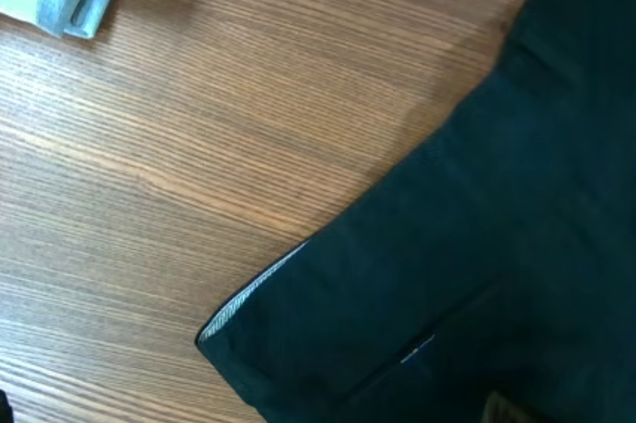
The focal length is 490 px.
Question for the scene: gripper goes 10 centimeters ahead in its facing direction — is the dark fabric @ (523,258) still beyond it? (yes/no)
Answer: Yes
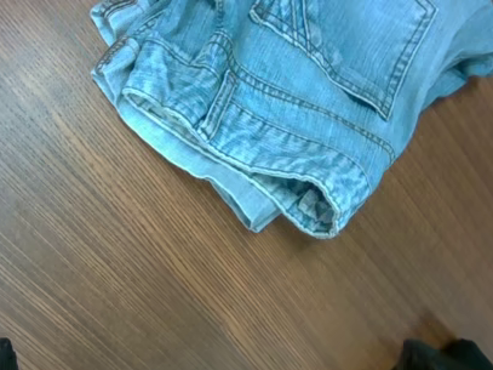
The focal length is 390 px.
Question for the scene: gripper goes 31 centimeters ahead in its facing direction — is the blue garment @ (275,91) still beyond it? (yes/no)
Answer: No
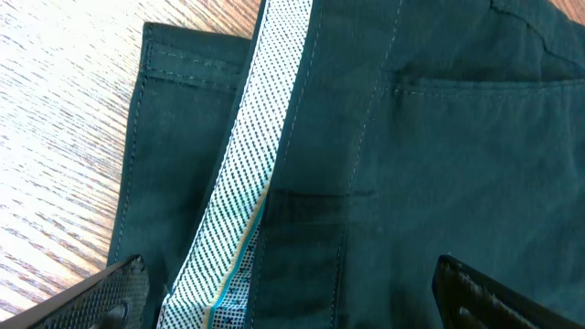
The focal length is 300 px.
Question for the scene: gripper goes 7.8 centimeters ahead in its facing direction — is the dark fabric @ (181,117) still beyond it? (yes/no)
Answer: No
